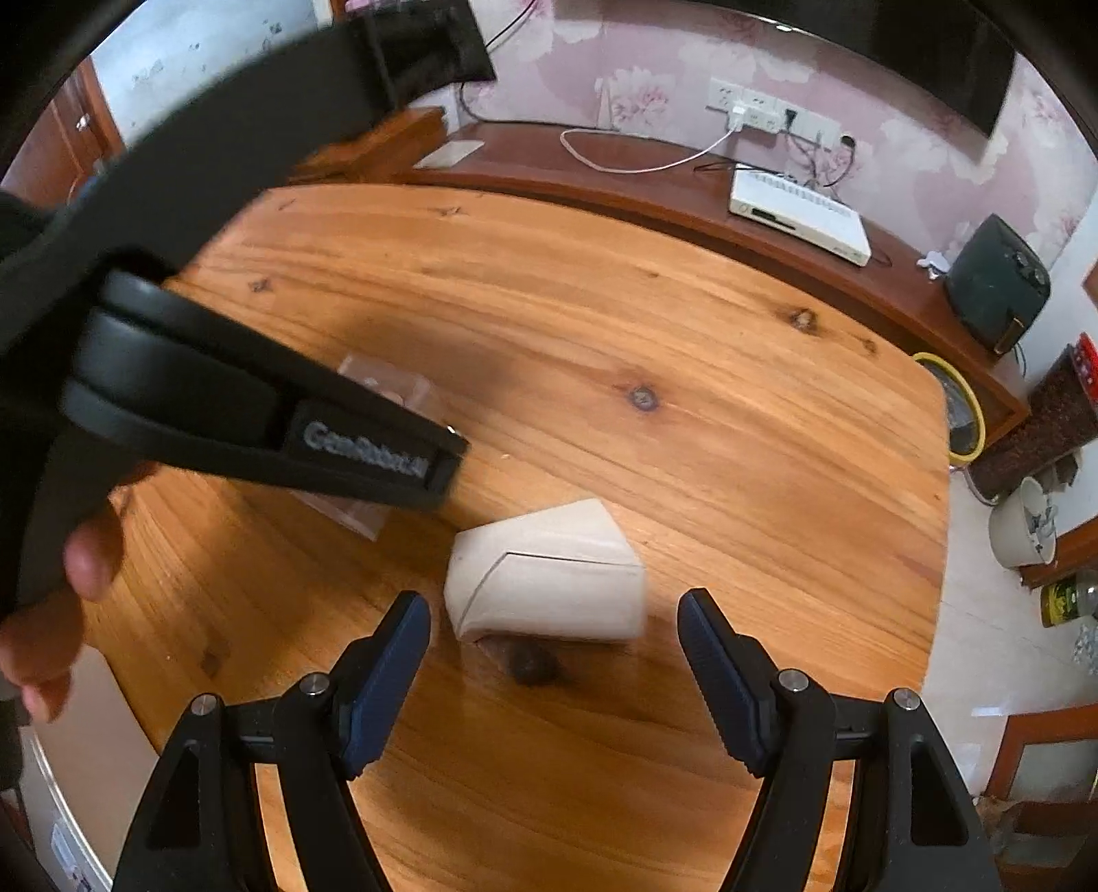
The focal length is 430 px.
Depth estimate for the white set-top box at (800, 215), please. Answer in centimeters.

62.2 centimeters

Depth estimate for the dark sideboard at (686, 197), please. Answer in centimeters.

69.3 centimeters

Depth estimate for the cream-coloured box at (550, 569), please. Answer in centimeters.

11.9 centimeters

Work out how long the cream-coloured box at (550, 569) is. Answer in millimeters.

58 millimeters

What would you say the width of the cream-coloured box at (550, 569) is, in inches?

1.5 inches

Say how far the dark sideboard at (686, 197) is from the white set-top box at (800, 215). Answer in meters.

0.242 meters

